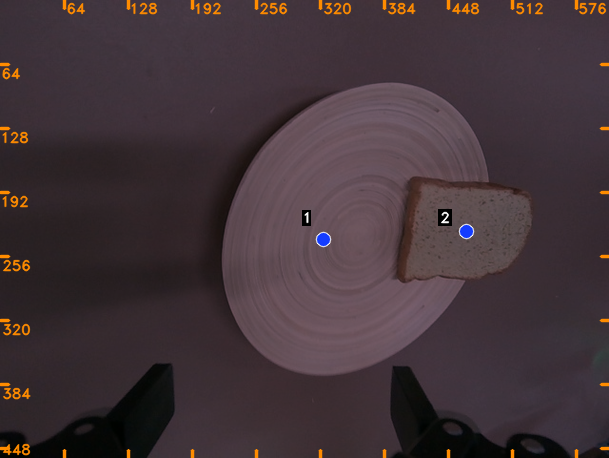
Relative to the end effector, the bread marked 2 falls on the right.
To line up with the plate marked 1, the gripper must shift right.
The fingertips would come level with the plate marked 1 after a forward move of 211 millimetres.
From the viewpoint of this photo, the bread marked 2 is 394 millimetres away.
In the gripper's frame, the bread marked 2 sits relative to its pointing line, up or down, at 44 millimetres up.
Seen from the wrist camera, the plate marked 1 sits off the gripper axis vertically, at 38 millimetres up.
